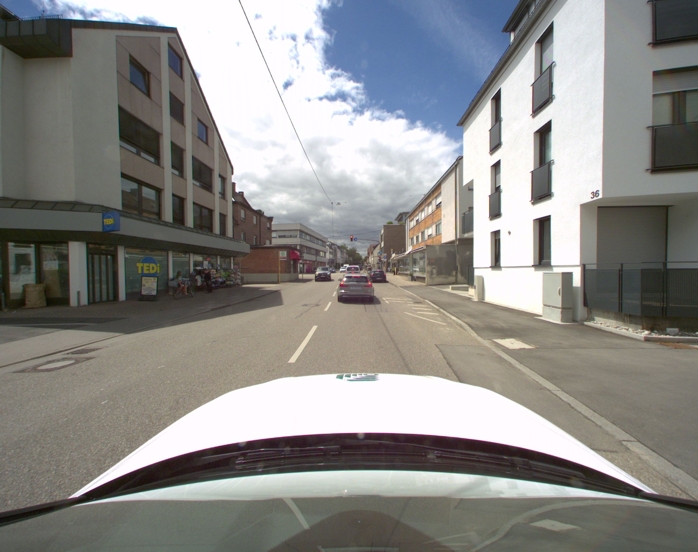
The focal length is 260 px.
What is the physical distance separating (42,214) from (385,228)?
5448cm

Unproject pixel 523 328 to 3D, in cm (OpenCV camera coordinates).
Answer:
(433, 136, 664)

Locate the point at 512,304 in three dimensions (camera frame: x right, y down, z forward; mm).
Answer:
(6275, 1179, 10348)

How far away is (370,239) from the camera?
43.2 m

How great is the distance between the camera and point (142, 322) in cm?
840

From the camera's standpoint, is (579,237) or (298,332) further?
(579,237)

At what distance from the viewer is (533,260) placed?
356 inches

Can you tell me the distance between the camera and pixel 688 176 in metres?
6.07

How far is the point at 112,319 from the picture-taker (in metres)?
8.65

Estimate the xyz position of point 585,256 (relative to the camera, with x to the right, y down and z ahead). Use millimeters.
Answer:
(6330, -472, 7126)

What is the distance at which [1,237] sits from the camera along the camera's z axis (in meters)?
9.43

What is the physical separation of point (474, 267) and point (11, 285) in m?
19.4

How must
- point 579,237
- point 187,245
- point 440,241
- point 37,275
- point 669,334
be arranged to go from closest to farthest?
1. point 669,334
2. point 579,237
3. point 37,275
4. point 187,245
5. point 440,241

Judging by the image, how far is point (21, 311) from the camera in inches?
365

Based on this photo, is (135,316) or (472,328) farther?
(135,316)

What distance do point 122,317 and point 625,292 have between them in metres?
14.4

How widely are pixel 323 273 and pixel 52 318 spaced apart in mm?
24347

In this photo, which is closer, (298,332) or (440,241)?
(298,332)

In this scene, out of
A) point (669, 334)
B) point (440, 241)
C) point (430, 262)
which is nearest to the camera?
point (669, 334)

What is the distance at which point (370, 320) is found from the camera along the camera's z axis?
8252mm

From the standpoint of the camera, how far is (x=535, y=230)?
9.01 m

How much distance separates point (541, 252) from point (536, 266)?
486mm

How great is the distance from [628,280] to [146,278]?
17405mm
